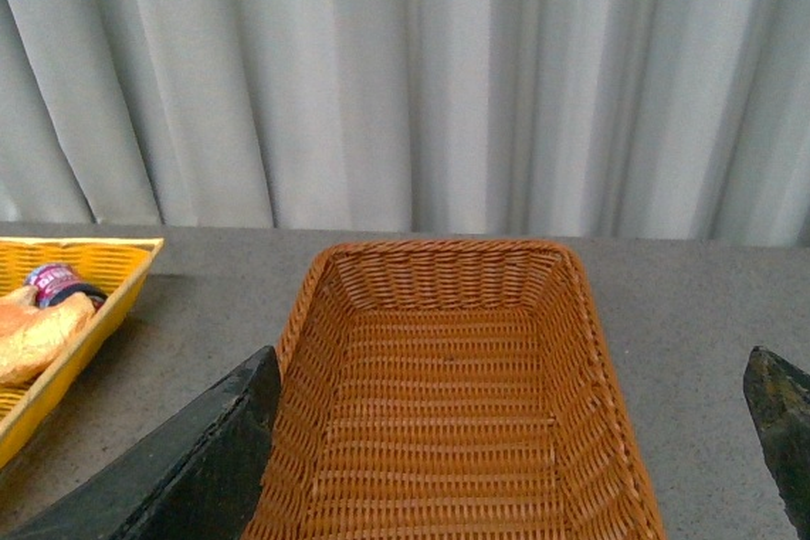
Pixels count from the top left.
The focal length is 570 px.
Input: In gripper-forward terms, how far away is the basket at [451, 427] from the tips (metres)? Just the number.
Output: 0.216
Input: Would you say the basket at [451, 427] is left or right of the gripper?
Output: left
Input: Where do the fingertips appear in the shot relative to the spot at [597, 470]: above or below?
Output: above
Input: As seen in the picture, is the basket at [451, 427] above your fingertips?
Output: no
